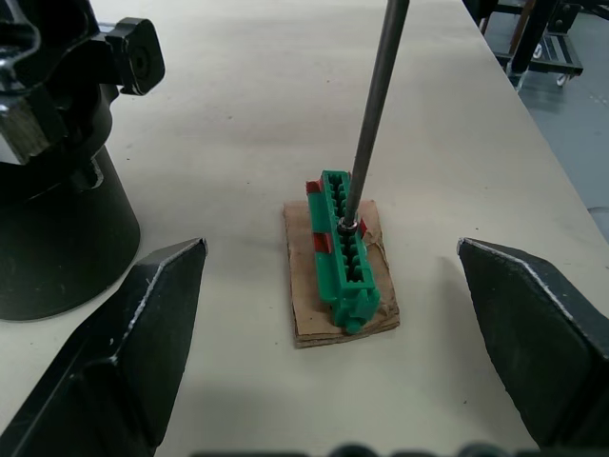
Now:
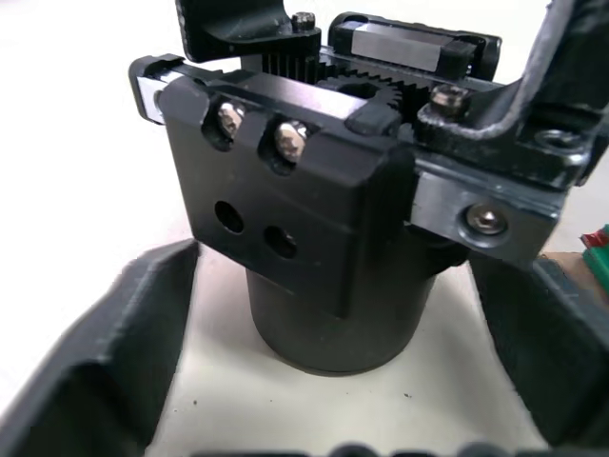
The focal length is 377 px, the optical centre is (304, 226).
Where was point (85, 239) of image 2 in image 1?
out of view
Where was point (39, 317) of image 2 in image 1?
out of view
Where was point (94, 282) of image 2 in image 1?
out of view
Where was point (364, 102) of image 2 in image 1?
out of view
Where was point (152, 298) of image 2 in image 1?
on the gripper
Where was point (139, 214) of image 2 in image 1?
out of view
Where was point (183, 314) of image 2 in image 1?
on the gripper
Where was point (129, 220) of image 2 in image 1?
out of view
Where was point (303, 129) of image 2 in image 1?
out of view
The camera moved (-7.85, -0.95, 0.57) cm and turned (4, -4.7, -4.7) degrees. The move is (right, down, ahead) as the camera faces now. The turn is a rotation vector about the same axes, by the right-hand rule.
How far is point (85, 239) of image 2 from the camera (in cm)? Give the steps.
In image 1: out of view, so can't triangulate
Depth by eye ≈ 12.1 cm
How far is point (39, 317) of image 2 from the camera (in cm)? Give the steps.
In image 1: out of view, so can't triangulate
Depth by eye ≈ 10.0 cm
